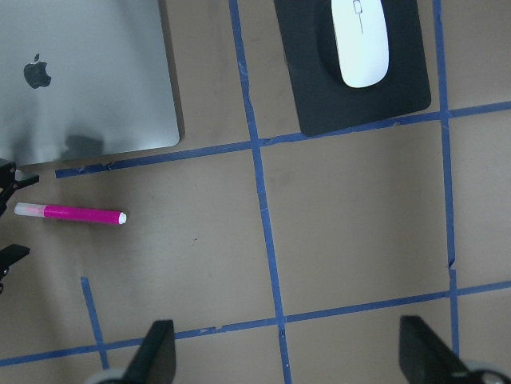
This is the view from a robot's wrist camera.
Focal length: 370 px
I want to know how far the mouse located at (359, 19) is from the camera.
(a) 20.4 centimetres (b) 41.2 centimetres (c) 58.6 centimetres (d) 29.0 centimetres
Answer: b
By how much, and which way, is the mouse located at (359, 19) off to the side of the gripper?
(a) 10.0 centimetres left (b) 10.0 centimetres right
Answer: b
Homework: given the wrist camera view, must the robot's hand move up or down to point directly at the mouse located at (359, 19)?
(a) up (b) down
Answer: a
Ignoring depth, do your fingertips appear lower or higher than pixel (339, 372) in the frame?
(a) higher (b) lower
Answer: a
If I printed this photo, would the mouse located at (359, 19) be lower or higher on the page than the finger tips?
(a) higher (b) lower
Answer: a
